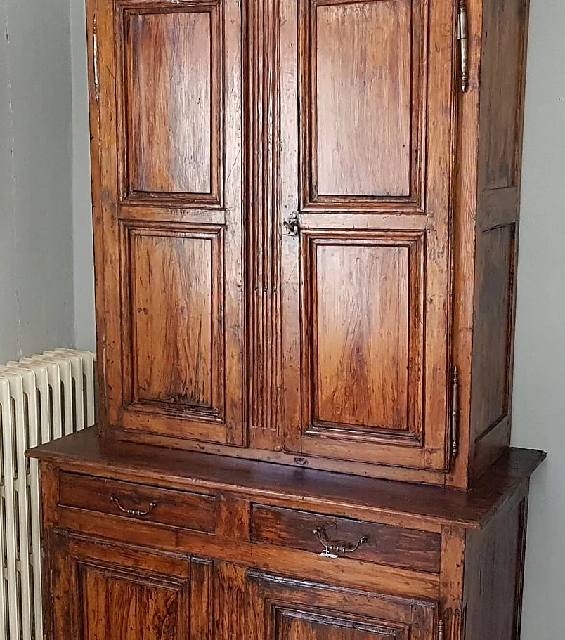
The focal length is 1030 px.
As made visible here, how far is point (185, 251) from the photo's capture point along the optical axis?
2495 mm

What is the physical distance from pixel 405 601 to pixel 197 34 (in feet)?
4.44

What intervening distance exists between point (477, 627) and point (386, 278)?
2.62 ft

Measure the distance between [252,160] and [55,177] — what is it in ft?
2.87

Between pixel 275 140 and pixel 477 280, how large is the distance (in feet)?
1.81

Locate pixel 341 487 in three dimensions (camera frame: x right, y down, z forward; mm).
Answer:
(132, 372, 2267)

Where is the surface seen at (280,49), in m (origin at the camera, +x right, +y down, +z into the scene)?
(0.00, -0.59, 2.31)

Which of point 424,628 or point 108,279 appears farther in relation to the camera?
point 108,279

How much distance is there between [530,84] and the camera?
8.09ft

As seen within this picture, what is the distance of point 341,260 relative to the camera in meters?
2.32

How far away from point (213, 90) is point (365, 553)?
3.60 ft

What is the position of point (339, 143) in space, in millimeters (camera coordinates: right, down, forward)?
(126, -386, 2282)

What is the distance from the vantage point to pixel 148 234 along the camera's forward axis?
100.0 inches

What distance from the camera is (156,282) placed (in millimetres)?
2543

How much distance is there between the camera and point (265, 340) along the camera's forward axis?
2.42 meters

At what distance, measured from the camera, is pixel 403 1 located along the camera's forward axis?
218cm

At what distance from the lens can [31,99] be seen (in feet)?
9.56

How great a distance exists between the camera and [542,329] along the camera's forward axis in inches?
98.8

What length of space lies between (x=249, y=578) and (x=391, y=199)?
2.98 feet

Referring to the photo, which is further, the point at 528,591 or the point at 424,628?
the point at 528,591
